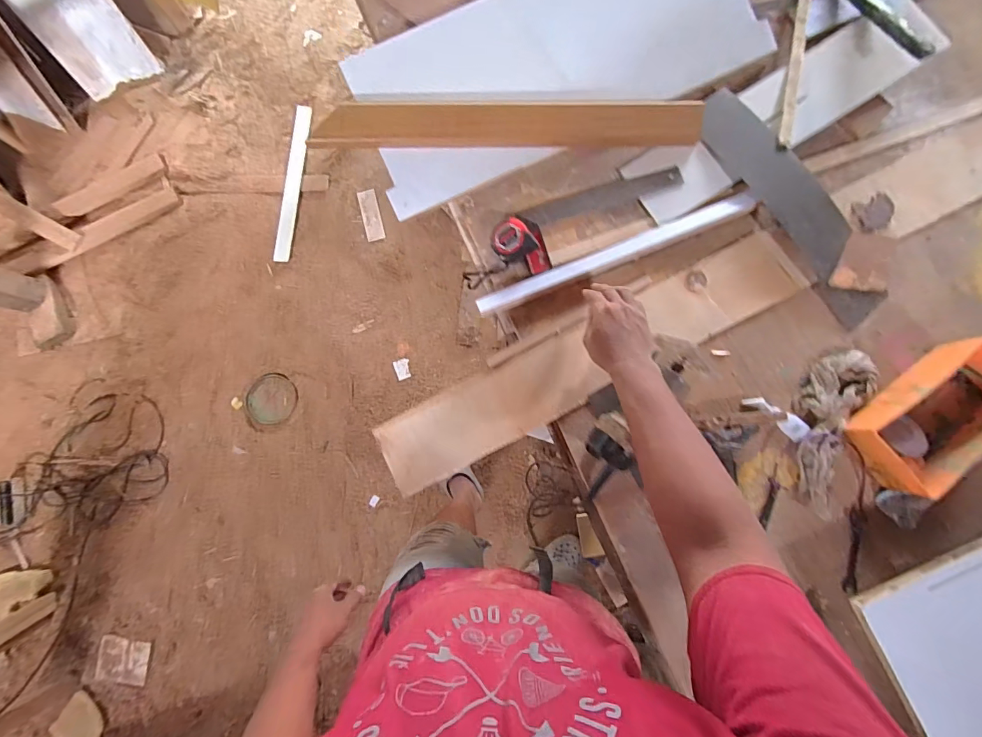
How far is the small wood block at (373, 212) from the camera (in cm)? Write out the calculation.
Edge pixels: (365, 190), (377, 241)
Physical size ≈ 19.5 cm
Size in the image = √((377 − 365)² + (241 − 190)²) = 52 px
Focal length ≈ 420 px
Distance = focal length × physical size ÷ size in the image = 420 × 19.5 ÷ 52 = 157.5 cm
